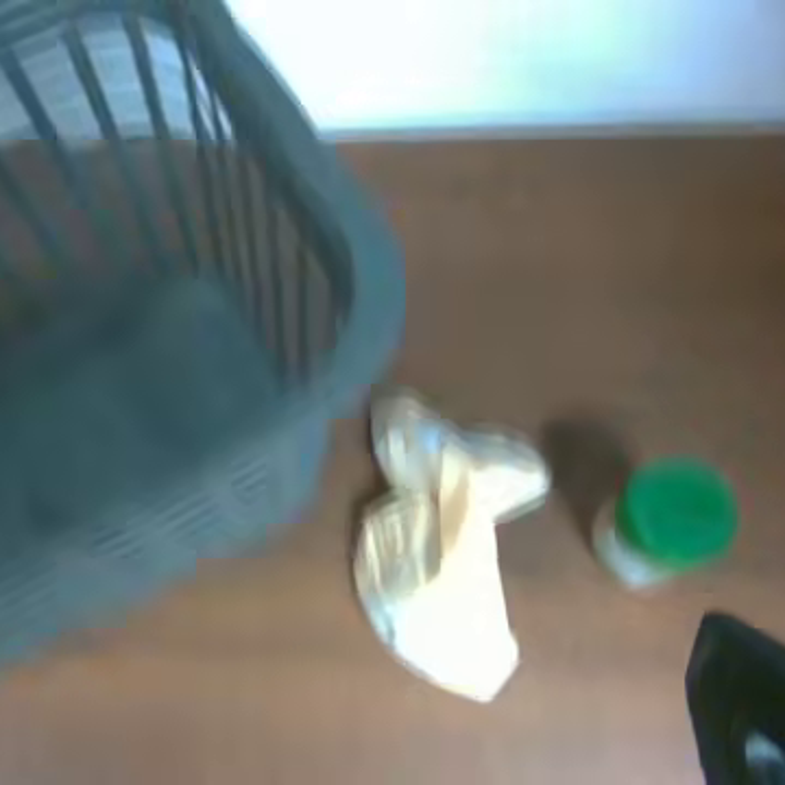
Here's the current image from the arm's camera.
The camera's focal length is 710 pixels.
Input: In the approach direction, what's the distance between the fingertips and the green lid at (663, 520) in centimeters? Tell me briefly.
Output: Roughly 28.8 centimetres ahead of the tips.
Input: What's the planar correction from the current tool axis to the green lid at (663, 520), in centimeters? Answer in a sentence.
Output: Move the gripper 20.2 centimetres to the right and 17.9 centimetres down.
